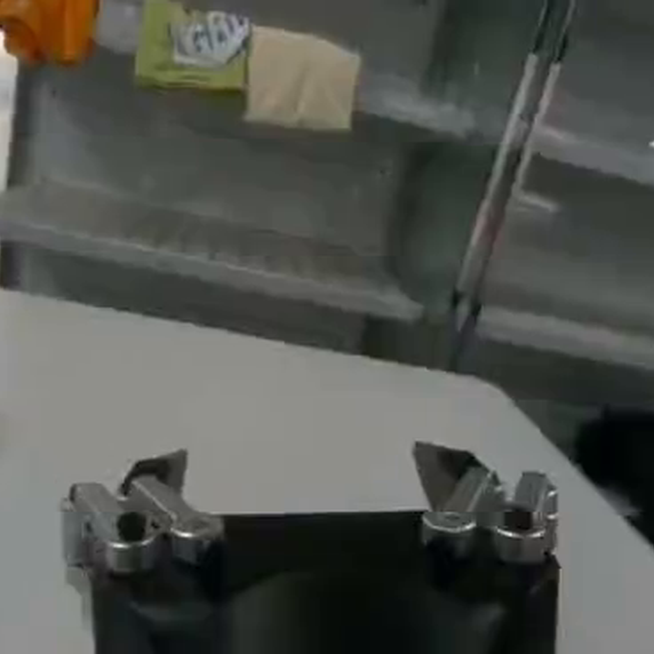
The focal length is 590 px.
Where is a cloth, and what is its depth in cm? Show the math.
Position in the image: (303, 68)
Endpoints: (250, 73), (354, 87)
Size in the image = sqrt((354 - 250)**2 + (87 - 73)**2) = 105 px
Physical size ~ 18.1 cm
Distance from the camera = focal length * physical size / size in the image = 590 * 18.1 / 105 = 101.7 cm
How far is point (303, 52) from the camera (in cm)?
100.1
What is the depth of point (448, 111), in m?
1.077
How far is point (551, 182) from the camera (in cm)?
145.3
